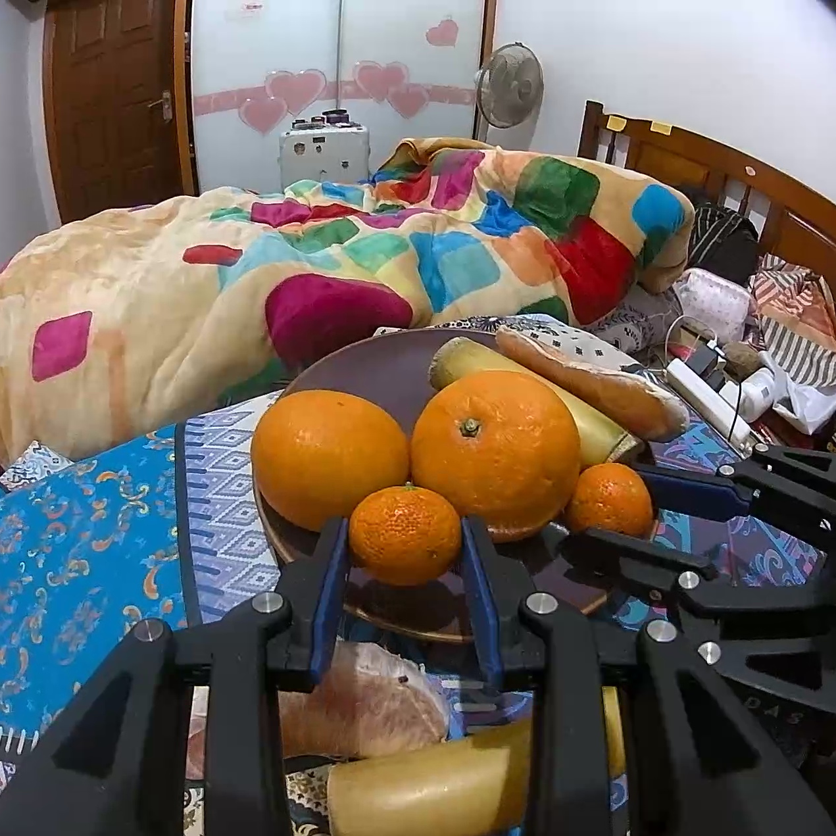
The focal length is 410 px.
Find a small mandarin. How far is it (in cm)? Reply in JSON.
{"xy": [406, 542], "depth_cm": 10.4}
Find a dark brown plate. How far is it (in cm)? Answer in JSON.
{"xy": [379, 368], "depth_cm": 23.7}
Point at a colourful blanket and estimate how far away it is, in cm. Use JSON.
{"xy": [273, 277], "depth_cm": 36.3}
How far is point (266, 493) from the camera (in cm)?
14.0
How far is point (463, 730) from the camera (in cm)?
10.9
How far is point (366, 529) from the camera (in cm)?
10.6
